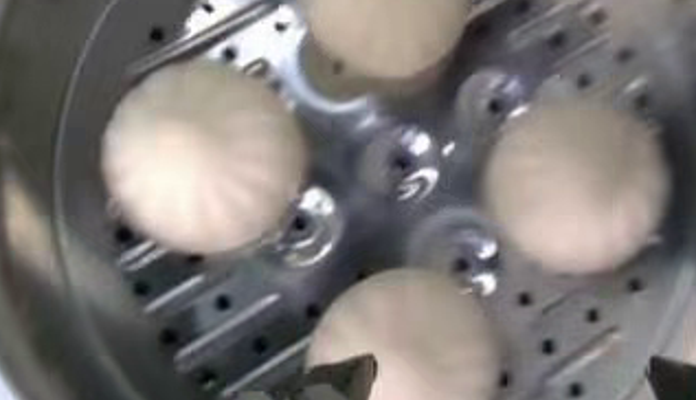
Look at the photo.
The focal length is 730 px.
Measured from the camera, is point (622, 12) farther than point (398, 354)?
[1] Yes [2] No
1
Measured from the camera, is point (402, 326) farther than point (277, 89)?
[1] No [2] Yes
1
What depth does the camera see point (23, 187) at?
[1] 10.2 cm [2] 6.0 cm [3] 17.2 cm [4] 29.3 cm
4
